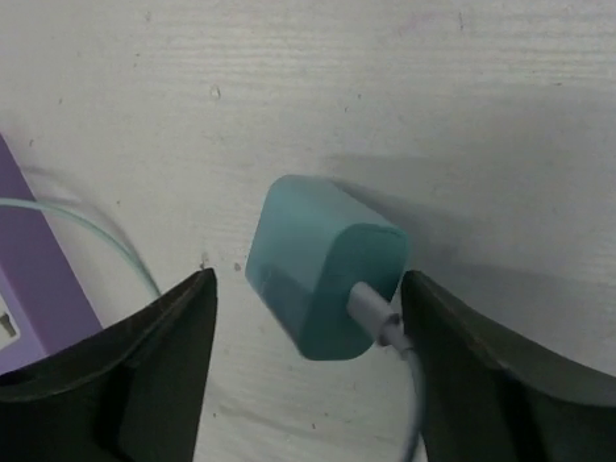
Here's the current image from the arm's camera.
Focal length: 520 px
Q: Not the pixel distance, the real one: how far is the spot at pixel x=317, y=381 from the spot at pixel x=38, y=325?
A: 118 millimetres
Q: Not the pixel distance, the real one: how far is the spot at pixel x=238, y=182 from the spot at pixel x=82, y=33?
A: 92 millimetres
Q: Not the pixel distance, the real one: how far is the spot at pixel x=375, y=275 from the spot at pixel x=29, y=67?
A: 183 millimetres
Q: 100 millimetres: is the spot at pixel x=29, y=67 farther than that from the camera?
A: Yes
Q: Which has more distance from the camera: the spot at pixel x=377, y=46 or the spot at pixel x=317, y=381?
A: The spot at pixel x=317, y=381
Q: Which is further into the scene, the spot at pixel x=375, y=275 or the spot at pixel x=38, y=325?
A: The spot at pixel x=38, y=325
